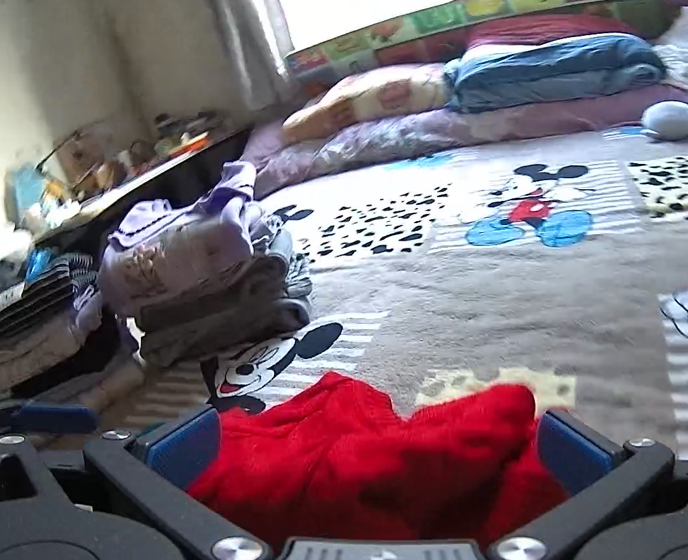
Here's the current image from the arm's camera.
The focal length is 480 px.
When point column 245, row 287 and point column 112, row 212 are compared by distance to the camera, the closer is point column 245, row 287.
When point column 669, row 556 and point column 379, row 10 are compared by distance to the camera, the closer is point column 669, row 556.
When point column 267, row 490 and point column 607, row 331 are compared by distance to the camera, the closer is point column 267, row 490.
